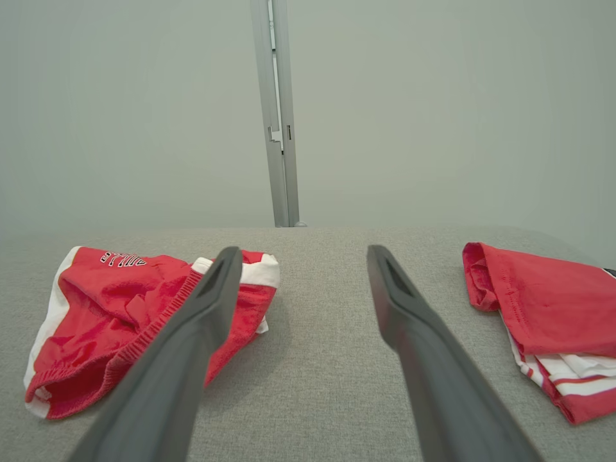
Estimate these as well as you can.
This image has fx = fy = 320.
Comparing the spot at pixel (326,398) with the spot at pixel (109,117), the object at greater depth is the spot at pixel (109,117).
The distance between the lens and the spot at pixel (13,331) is 13 inches.
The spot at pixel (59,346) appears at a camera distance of 10 inches.
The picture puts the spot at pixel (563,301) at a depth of 12 inches.
